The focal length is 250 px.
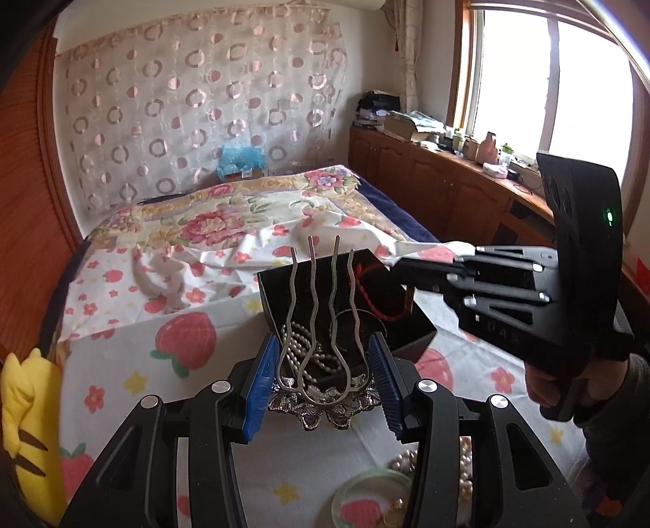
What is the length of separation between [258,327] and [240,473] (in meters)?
0.154

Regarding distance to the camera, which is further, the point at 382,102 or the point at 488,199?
the point at 382,102

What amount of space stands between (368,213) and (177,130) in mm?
1506

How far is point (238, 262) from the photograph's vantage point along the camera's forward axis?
74.5cm

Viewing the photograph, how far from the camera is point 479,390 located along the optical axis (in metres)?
0.206

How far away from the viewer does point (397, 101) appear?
65.66 inches

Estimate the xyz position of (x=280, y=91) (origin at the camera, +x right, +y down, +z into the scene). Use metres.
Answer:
(-0.334, -1.408, 1.508)

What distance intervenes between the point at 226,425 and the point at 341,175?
54.47 inches

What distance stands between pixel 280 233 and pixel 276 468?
819 mm

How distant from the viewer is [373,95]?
1634mm

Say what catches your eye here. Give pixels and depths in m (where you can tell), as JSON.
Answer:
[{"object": "silver four-pronged hair comb", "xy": [325, 401], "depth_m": 0.113}, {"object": "black box", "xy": [410, 345], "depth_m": 0.186}, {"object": "green bangle", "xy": [375, 495]}, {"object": "cord", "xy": [368, 301]}, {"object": "strawberry-print sheet", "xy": [122, 366], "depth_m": 0.196}]

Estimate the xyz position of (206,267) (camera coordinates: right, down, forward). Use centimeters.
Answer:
(-37.3, -2.8, 72.5)

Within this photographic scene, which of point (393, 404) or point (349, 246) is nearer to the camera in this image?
point (393, 404)

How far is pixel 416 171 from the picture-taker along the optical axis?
58.54 inches

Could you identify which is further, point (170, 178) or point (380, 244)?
point (170, 178)

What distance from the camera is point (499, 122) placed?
3.993 feet

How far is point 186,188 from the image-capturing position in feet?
5.469

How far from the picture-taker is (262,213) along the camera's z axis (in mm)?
1019
